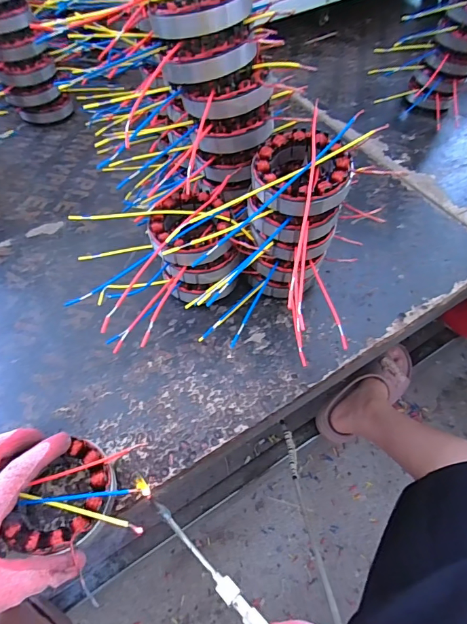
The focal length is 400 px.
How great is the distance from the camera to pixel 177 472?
353 millimetres

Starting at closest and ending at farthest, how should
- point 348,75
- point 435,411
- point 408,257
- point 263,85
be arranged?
point 263,85, point 408,257, point 348,75, point 435,411

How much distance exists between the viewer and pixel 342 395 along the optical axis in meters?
0.753

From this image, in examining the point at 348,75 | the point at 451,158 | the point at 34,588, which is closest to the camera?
the point at 34,588

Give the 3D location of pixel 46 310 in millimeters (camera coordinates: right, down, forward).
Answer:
(-208, -1, 447)

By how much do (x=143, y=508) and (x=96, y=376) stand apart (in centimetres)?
55.2

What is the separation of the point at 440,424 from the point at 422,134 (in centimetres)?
65.5

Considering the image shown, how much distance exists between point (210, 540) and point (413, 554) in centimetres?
43.1

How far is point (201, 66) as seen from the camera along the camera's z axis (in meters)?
0.342

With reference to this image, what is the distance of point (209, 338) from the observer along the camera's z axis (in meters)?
0.431

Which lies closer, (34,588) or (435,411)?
(34,588)

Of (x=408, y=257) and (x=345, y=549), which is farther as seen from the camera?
(x=345, y=549)

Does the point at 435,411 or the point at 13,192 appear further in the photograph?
the point at 435,411

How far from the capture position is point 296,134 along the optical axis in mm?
372

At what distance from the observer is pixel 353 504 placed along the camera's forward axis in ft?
2.753

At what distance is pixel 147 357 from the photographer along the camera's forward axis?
418mm

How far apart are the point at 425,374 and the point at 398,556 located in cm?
57.6

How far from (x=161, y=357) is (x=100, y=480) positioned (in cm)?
13.5

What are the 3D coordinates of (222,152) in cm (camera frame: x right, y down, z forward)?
(-1.1, -16.0, 40.2)

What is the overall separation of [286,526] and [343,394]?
1.006 feet

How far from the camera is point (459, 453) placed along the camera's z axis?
52.2cm

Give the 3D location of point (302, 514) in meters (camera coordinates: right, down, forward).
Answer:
(0.143, 0.419, 0.832)

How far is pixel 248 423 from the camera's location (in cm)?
37.9
